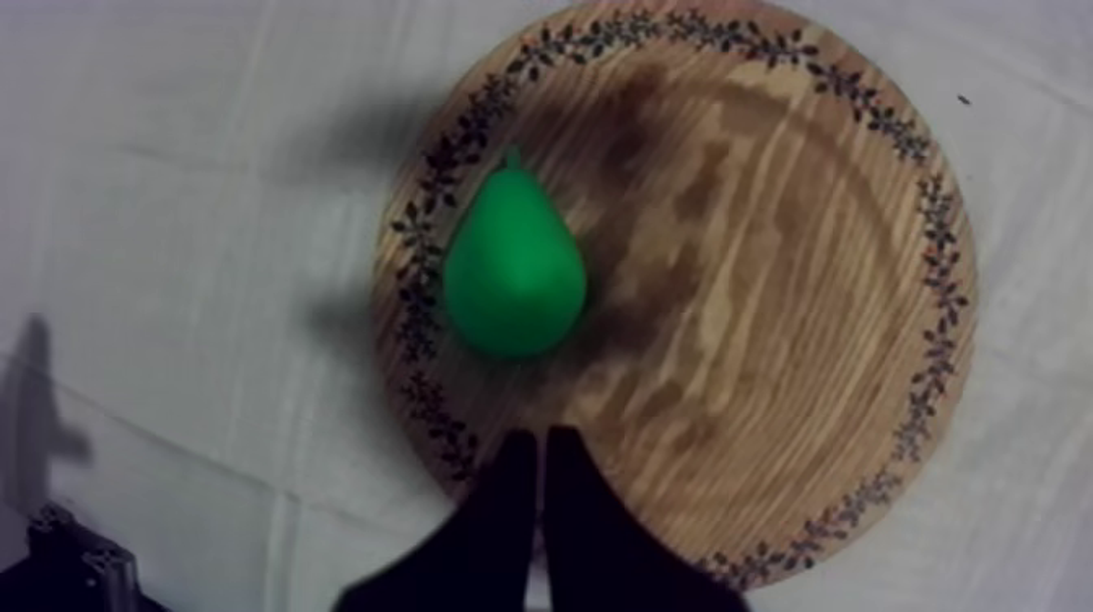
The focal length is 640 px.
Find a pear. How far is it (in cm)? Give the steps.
Pixel: (514, 266)
Opposite edges: (467, 213), (557, 343)
Apparent size = sqrt((557 - 467)^2 + (343 - 213)^2) = 158 px
Physical size ≈ 6.7 cm
Distance from the camera = focal length * physical size / apparent size = 640 * 6.7 / 158 = 27.1 cm
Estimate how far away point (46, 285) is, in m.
0.32
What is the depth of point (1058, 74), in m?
0.28
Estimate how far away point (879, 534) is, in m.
0.30
